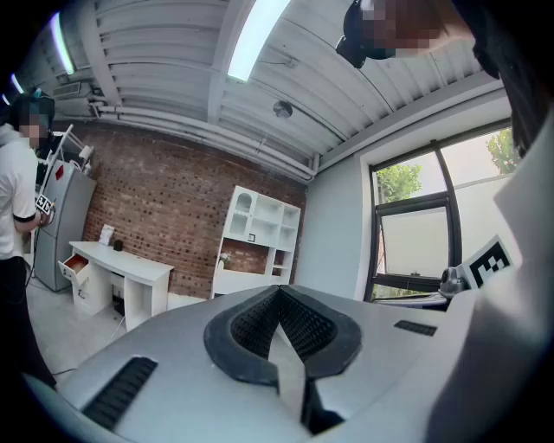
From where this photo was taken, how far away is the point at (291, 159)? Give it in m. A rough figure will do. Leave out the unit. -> 1.75
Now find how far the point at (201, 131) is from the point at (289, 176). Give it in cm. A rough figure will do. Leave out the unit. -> 152
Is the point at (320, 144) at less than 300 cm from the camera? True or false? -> true
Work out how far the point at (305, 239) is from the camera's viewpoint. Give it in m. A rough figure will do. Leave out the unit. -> 2.07
